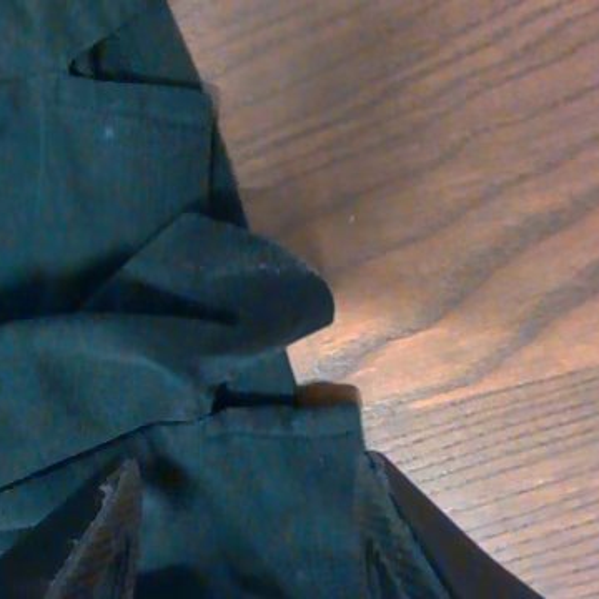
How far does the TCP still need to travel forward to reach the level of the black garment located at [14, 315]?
83 millimeters
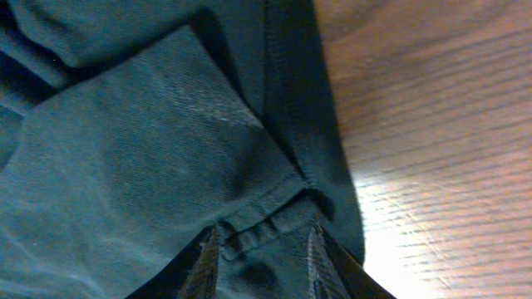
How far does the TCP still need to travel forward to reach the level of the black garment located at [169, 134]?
34 millimeters
